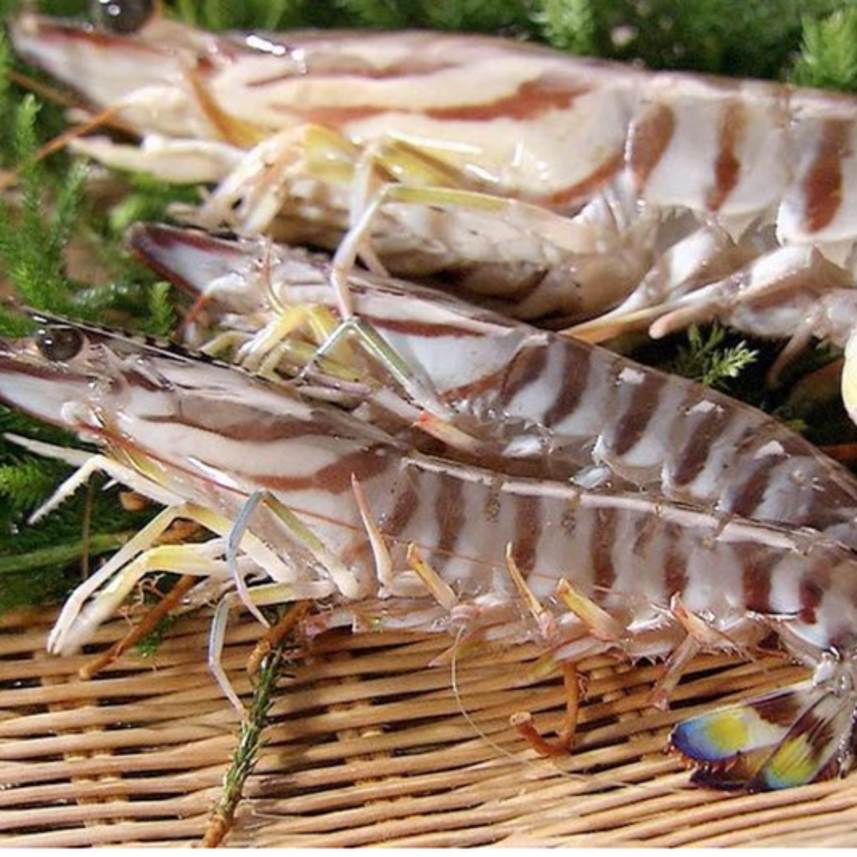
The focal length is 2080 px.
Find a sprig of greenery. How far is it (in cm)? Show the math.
Position in the image: (246, 748)
Endpoints: (213, 846), (280, 645)
Span in pixels = √((280 − 213)² + (846 − 645)²) = 212 px
Actual span ≈ 3.7 cm
Depth = focal length × actual span ÷ span in pixels = 2080 × 3.7 ÷ 212 = 36.3 cm
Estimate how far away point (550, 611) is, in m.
0.38
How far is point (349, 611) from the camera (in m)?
0.38
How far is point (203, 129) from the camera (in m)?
0.47
